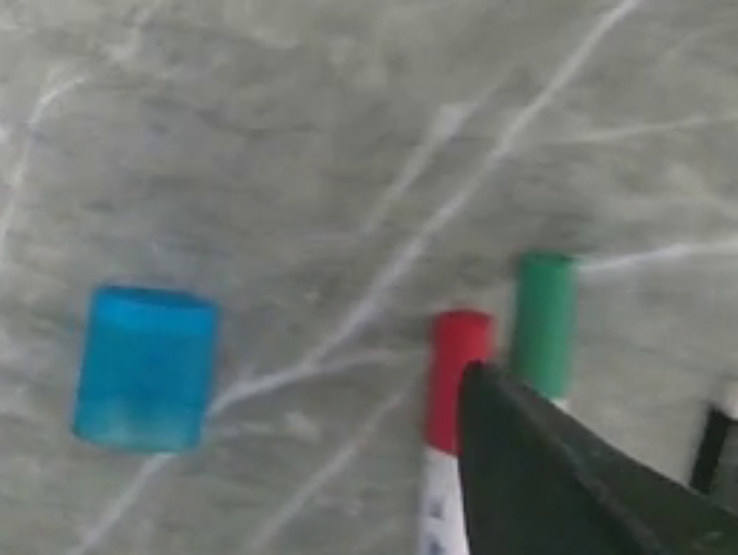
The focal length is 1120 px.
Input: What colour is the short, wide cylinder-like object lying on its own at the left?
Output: Bright blue
Input: Does pixel 604,381 lie farther from the camera than the small blue pen cap at 144,367?
Output: Yep
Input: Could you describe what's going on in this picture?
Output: A grey, marble-look surface holds a short blue cylinder-like object on the left and two marker-like objects, one with a red end and one with a green end, towards the right. A dark, pointed shape, probably the gripper's finger, reaches in from the lower right and covers part of them. Another black object is just visible at the right edge.
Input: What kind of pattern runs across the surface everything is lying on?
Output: It has pale, branching veins like those in marble.
